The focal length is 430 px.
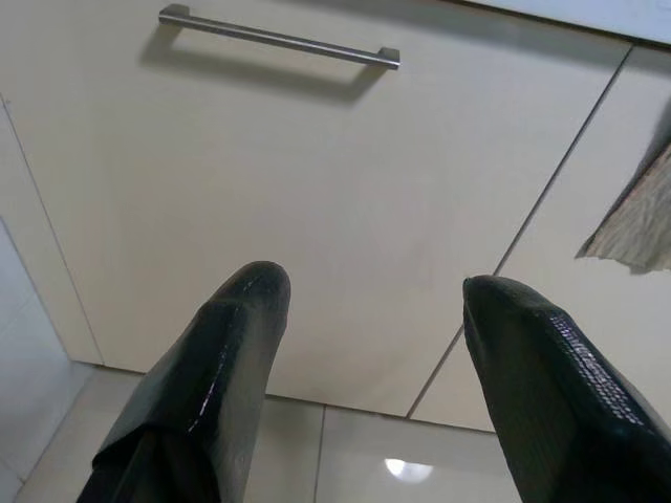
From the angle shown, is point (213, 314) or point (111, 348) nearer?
point (213, 314)

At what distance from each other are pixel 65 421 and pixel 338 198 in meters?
0.685

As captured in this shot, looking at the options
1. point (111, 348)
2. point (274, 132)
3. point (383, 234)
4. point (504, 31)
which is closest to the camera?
point (504, 31)

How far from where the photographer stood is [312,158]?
0.432m

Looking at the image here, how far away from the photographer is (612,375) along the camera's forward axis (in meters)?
0.061

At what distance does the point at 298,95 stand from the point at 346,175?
9.6 cm

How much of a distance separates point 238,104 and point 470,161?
232 millimetres

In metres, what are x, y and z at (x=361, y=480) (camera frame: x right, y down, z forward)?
(0.045, 0.425, 0.783)

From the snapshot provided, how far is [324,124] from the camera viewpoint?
1.326 feet

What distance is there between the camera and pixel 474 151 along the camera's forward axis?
41.4 cm

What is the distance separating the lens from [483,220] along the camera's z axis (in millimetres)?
470

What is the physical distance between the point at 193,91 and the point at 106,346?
0.520 m

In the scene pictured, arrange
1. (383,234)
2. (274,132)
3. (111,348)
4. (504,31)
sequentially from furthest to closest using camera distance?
(111,348) > (383,234) > (274,132) > (504,31)

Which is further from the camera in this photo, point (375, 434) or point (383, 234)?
point (375, 434)

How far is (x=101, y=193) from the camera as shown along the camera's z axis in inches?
19.04

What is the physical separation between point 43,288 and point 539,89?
682 mm

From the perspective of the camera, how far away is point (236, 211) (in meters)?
0.487

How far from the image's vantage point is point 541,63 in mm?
354

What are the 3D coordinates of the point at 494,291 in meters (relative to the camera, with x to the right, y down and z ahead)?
(0.033, 0.009, 0.089)

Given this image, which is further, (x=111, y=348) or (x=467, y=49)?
(x=111, y=348)

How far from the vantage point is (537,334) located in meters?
0.070

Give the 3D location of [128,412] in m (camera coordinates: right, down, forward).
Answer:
(-0.029, 0.023, 0.059)

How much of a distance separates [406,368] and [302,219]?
346mm
